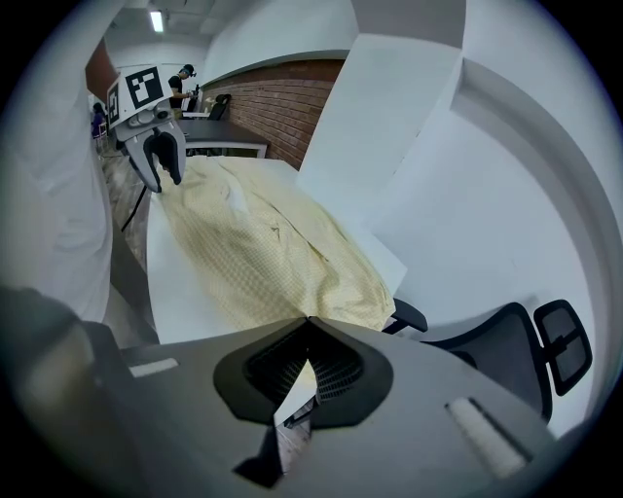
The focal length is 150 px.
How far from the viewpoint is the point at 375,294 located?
280 mm

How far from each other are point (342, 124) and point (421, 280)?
744 millimetres

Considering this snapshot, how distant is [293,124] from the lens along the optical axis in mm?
855

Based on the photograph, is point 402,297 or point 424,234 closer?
point 424,234

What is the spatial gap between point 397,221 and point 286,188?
48.9 cm

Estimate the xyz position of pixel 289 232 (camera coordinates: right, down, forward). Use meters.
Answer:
(-0.047, -0.030, 0.328)

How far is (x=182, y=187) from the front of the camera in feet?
1.07

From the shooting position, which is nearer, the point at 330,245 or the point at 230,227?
the point at 230,227

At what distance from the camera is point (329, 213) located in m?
0.47

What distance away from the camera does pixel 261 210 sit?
1.183ft

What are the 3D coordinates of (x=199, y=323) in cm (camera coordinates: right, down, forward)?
(-15.5, 10.8, 16.1)

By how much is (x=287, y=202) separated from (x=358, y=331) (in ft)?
1.32

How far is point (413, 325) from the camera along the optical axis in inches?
18.03

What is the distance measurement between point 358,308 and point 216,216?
0.35m

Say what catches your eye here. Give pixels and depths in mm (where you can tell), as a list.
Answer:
- brick wall (283, 106)
- cloth (262, 243): 289 mm

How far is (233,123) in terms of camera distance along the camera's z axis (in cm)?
134.5

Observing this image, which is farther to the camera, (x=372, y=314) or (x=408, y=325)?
(x=408, y=325)

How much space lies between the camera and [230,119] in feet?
4.97
